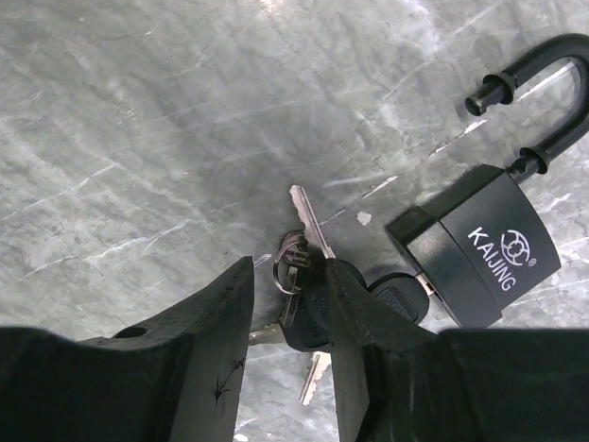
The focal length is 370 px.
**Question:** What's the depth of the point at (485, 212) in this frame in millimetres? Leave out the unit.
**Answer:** 136

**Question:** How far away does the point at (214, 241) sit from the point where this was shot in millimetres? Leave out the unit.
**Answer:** 155

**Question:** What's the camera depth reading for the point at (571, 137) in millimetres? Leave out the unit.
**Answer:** 139

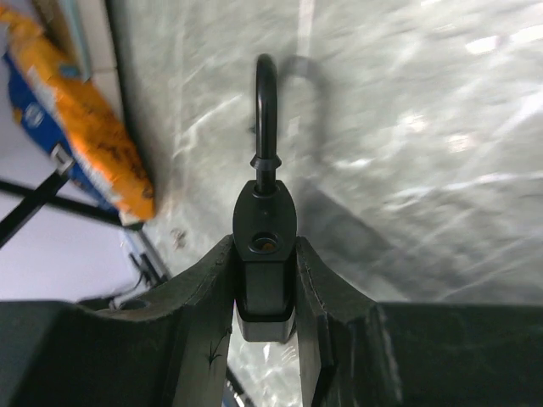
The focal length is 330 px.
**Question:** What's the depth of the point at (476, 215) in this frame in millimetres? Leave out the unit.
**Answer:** 100

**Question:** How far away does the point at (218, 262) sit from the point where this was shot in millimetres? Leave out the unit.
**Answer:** 108

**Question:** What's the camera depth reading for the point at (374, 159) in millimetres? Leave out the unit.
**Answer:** 125

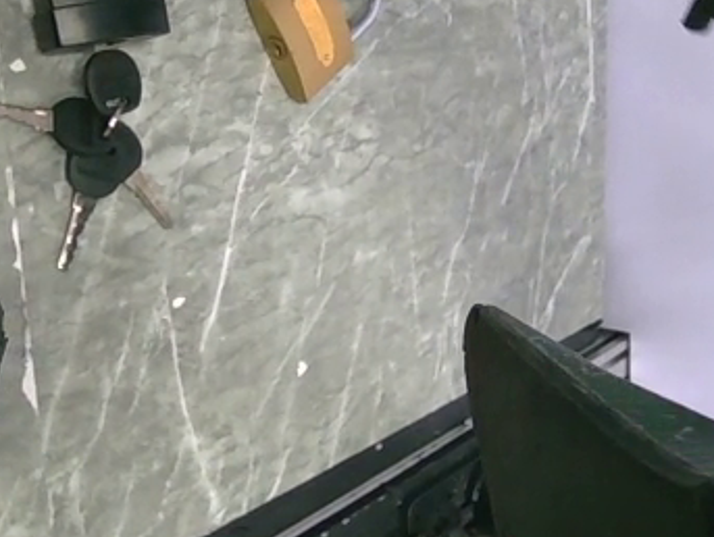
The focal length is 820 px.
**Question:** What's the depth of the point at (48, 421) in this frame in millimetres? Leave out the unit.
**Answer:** 362

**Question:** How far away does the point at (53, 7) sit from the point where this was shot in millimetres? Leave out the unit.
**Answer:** 315

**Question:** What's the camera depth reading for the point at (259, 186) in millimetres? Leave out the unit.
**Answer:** 447

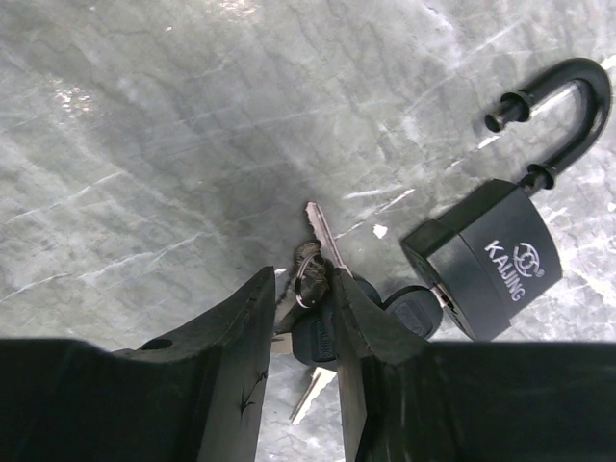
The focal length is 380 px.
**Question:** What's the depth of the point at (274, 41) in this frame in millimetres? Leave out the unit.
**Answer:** 121

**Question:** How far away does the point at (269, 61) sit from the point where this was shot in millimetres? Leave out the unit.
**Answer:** 124

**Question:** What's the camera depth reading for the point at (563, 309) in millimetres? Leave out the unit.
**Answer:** 207

